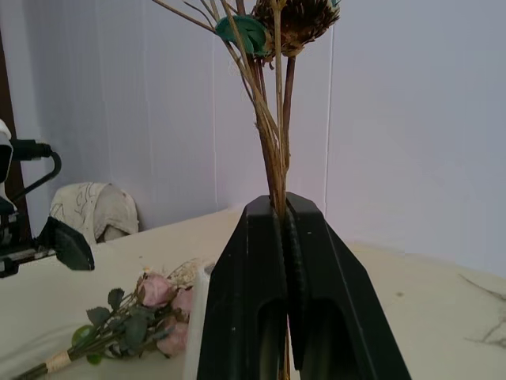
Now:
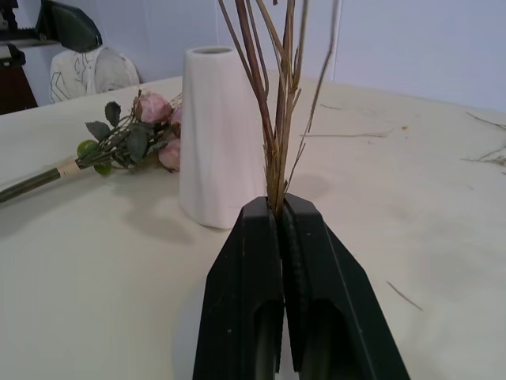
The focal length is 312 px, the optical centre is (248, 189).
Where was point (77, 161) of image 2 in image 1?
[69, 351]
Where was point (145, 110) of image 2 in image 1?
[148, 294]
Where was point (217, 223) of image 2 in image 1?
out of view
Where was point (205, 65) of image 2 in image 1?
hidden
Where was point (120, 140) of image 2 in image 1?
[119, 324]
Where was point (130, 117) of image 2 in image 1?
[132, 297]
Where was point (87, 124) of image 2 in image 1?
[88, 311]
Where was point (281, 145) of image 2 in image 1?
moved
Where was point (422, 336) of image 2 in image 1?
out of view
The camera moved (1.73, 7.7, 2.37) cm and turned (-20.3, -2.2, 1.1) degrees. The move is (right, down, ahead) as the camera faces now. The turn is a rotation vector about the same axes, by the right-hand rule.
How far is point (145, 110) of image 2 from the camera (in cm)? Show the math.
Same point in image 1: (148, 294)
Lens distortion: small
Without the rotation = (148, 294) rotated by (20.3, 2.2, -1.1) degrees = (167, 181)
Disparity in y = 181 − 110 = 71 px
Pixels from centre = 181 − 189 = -8 px
Depth = (focal length × move down − pixels from centre × move ahead) ÷ disparity = (312 × 7.7 − (-8) × 2.37) ÷ 71 = (2402.4 − (-18.96)) ÷ 71 = 2421.36 ÷ 71 = 34.1 cm
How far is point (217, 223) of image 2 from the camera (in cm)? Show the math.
Same point in image 1: out of view, so can't triangulate
Depth by eye ≈ 27.8 cm
